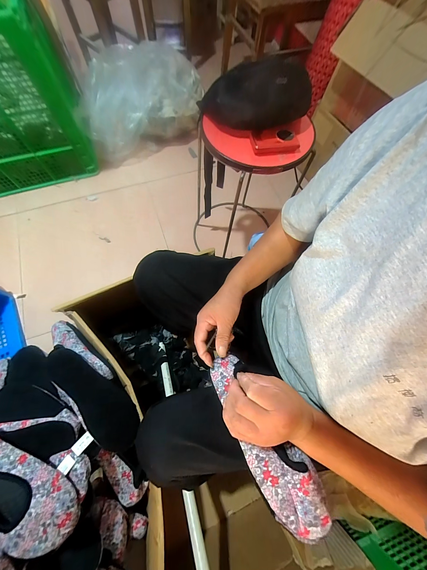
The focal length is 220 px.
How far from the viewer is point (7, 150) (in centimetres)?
92.5

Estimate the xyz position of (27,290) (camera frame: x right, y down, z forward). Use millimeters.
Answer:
(-754, 23, 874)

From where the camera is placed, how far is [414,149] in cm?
20.2

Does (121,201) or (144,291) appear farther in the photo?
(121,201)

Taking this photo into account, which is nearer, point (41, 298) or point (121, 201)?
point (41, 298)

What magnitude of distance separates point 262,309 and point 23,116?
118.7 cm

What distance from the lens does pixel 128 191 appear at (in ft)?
3.694

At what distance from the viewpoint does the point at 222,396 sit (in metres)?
0.345

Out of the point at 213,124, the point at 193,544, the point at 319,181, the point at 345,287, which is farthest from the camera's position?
the point at 213,124

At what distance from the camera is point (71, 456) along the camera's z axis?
40.9cm

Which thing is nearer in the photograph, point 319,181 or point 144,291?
point 319,181

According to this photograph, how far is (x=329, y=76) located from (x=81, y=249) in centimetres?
141.4

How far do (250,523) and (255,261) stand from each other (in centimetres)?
74.1

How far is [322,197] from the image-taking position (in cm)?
30.1

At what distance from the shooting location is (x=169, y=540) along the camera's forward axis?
54.8cm

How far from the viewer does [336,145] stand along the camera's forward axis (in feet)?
2.997

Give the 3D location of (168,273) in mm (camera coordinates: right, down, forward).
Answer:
(-95, -25, 451)

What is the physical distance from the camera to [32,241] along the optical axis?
0.966 meters

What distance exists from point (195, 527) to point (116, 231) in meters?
1.016

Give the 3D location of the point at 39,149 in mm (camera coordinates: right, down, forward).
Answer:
(-785, -610, 969)

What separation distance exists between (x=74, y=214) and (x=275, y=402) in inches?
46.55

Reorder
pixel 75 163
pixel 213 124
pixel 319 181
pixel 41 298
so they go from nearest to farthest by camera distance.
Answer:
1. pixel 319 181
2. pixel 213 124
3. pixel 41 298
4. pixel 75 163

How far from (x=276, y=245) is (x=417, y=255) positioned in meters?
0.228
